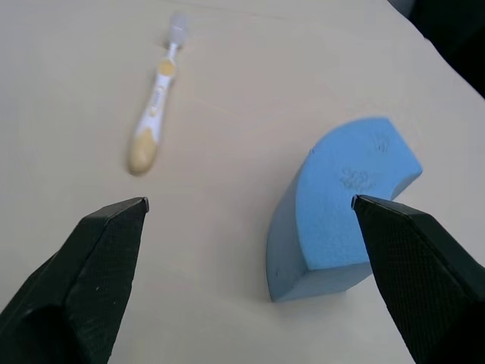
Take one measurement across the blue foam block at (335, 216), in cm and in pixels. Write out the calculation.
Real span ~ 11.6 cm
Opposite edges: (294, 298), (385, 118)
Apparent span = sqrt((385 - 294)**2 + (298 - 118)**2) = 202 px
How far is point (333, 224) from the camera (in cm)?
13.2
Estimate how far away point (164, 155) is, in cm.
21.4
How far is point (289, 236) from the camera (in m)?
0.140
